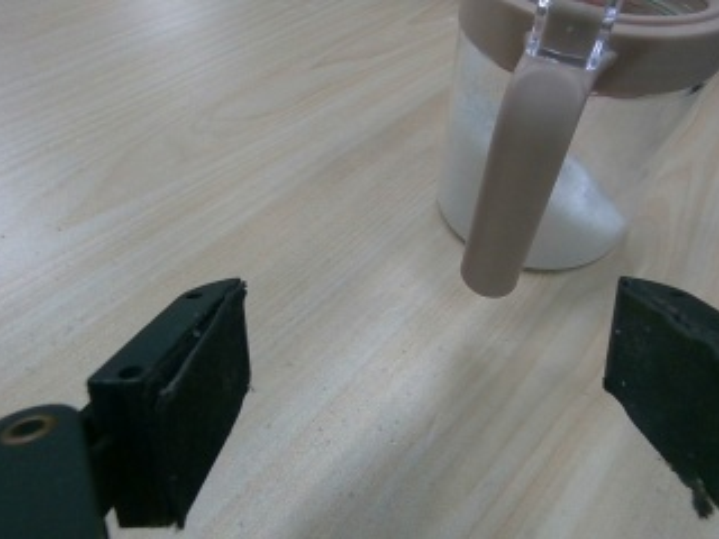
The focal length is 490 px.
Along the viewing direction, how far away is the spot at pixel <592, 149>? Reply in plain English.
The distance between the lens and the spot at pixel <592, 149> is 14.2 centimeters.
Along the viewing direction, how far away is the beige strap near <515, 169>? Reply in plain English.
The distance between the lens and the beige strap near <515, 169> is 11.9 centimeters.
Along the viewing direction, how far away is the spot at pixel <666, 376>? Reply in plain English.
The distance between the lens and the spot at pixel <666, 376> is 7.6 centimeters.
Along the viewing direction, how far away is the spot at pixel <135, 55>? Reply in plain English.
The distance between the lens and the spot at pixel <135, 55> is 29.2 centimeters.
